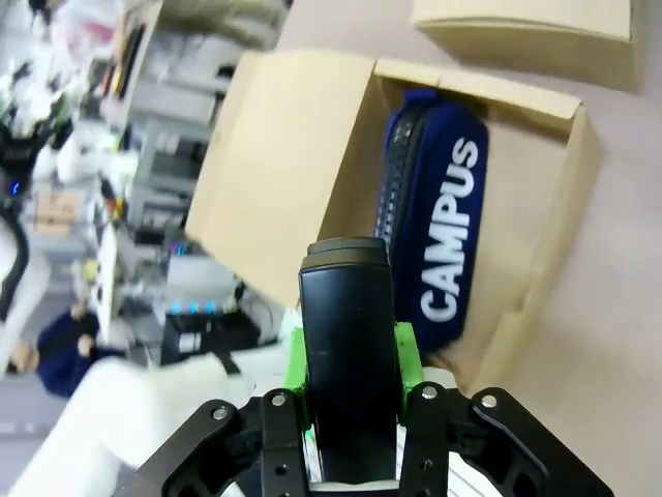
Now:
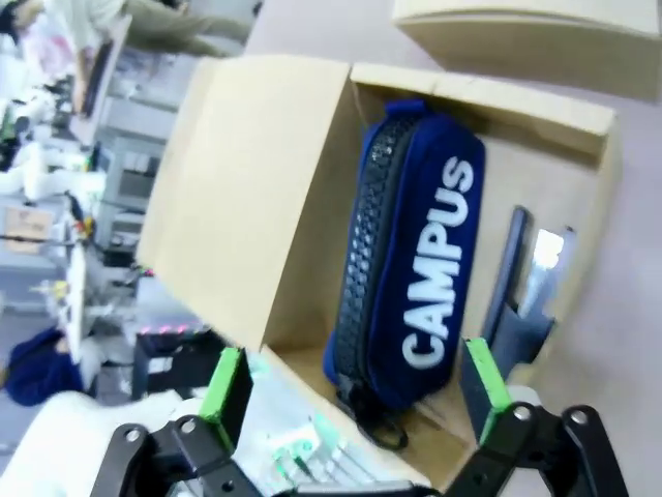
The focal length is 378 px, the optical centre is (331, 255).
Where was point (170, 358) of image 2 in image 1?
[198, 337]
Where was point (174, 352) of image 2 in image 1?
[203, 331]
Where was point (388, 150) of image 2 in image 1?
[407, 133]
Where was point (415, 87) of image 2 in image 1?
[426, 81]
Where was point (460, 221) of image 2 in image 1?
[468, 192]
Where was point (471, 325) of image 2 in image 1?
[478, 283]
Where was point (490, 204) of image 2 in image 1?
[494, 179]
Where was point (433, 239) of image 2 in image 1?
[446, 208]
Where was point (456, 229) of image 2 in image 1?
[464, 199]
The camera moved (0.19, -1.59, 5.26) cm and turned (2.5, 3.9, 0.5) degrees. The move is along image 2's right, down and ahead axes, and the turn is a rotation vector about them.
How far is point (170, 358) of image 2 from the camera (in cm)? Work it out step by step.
Same point in image 1: (198, 337)
Lens distortion: too large to triangulate
Depth ≈ 172.7 cm
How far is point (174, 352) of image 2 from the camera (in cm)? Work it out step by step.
Same point in image 1: (203, 331)
Lens distortion: too large to triangulate
Depth ≈ 176.9 cm
